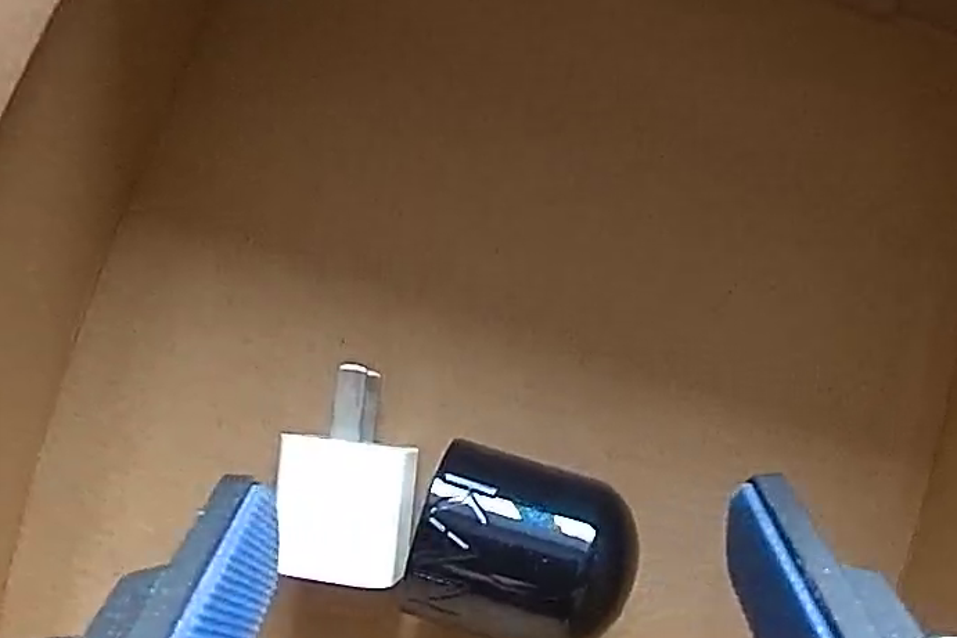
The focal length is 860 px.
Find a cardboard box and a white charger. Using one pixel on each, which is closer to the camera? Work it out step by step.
Cardboard box: pixel (697, 22), depth ≈ 20.8 cm
White charger: pixel (342, 485), depth ≈ 16.5 cm
Depths: 16.5 < 20.8
Closer: white charger
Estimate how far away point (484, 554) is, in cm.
15.0
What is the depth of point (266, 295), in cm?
19.9
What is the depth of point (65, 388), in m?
0.197
